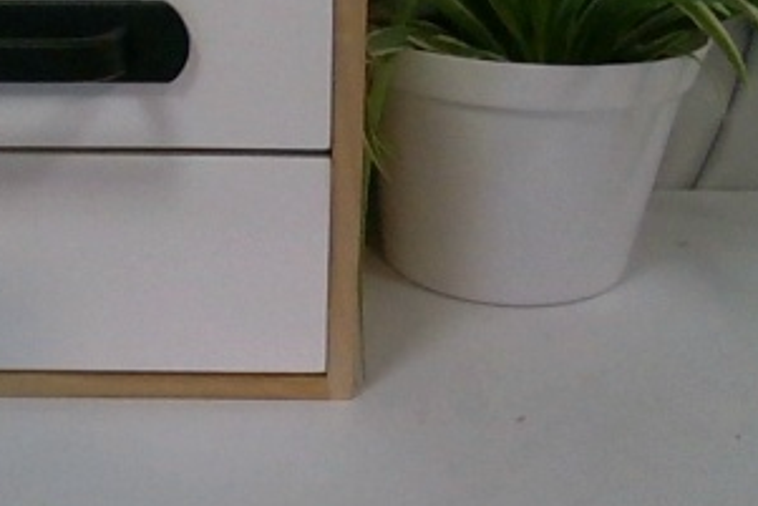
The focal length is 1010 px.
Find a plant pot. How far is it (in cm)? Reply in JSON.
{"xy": [520, 169], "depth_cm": 48.2}
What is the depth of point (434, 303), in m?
0.544
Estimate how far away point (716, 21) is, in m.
0.414
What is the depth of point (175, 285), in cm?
42.4
